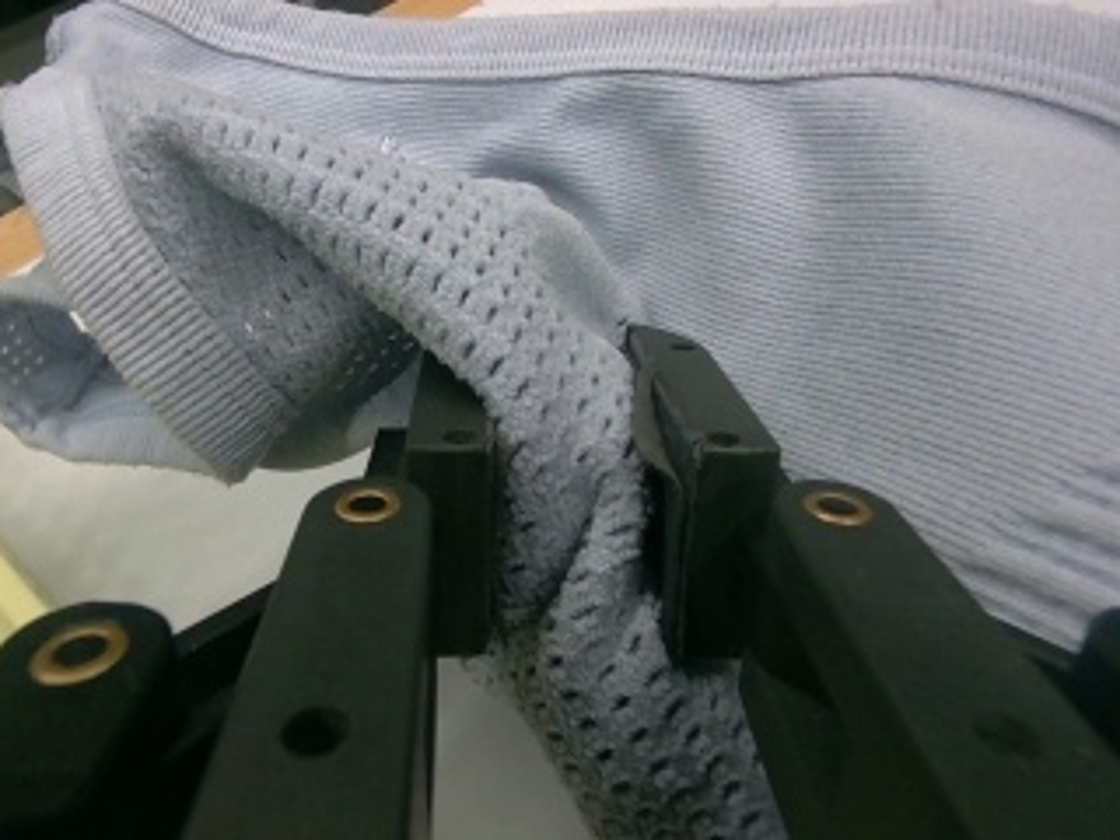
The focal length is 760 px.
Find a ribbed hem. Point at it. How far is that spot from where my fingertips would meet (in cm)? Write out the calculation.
Where the fingertips would meet: at (575, 433), depth ≈ 11.2 cm
Ribbed hem: at (190, 376), depth ≈ 10.5 cm
Forward = object depth − fingertip depth = 10.5 − 11.2 = -0.7 cm
Right of the fingertips ≈ -5.4 cm
Down from the fingertips ≈ -0.8 cm
Straight-line distance = √(forward² + right² + down²) = √((-0.7)² + (-5.4)² + (-0.8)²) = 5.5 cm
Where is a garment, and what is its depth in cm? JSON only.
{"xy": [848, 190], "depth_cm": 13.0}
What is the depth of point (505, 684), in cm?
9.9
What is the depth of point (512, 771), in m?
0.176
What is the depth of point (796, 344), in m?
0.125
